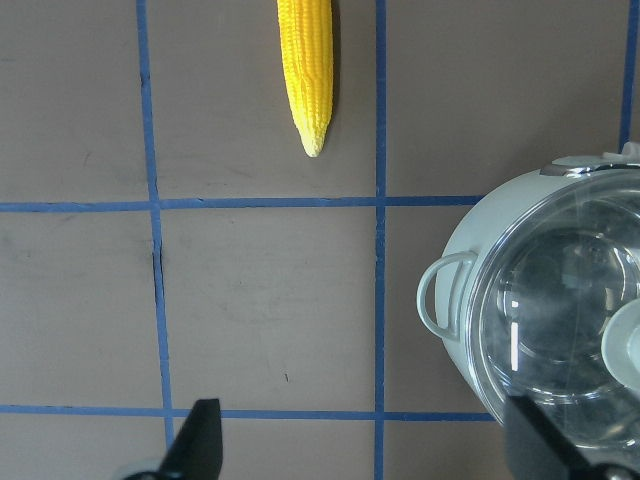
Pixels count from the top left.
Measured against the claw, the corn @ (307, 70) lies left.
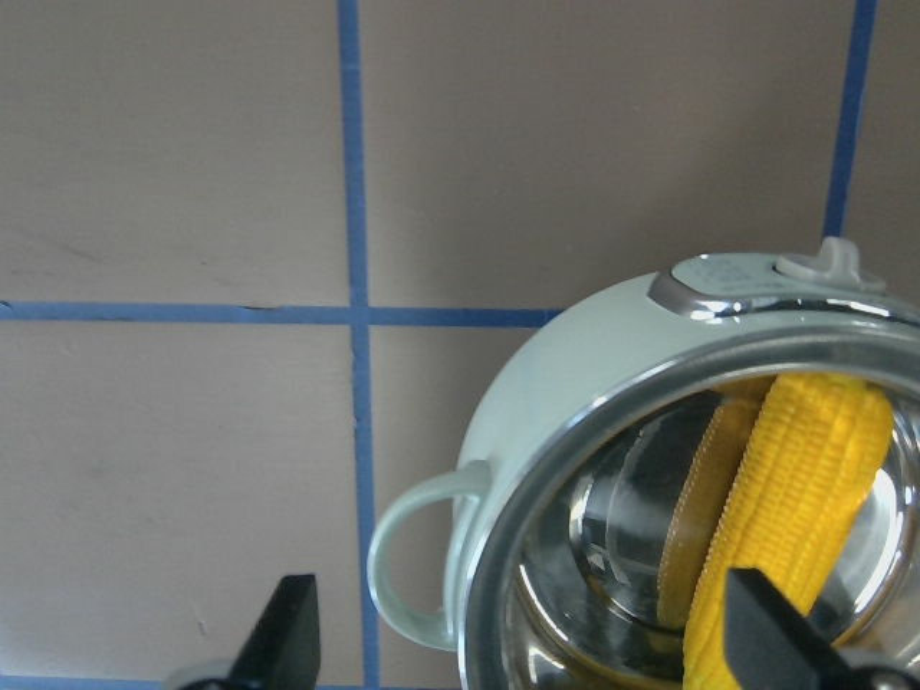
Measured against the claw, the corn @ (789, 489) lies right.
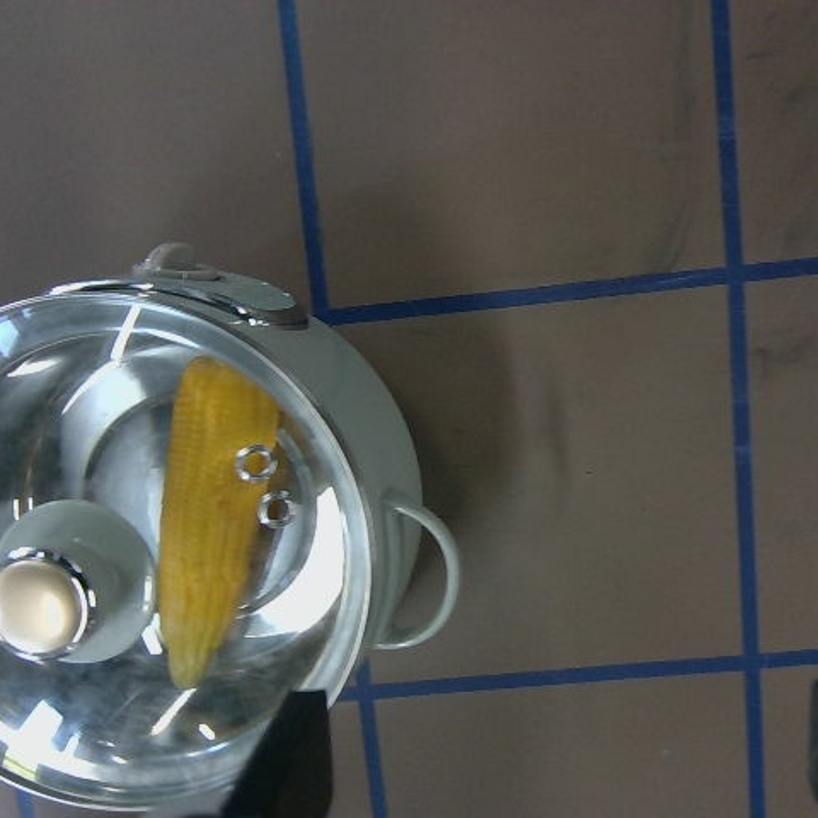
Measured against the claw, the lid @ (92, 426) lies left.
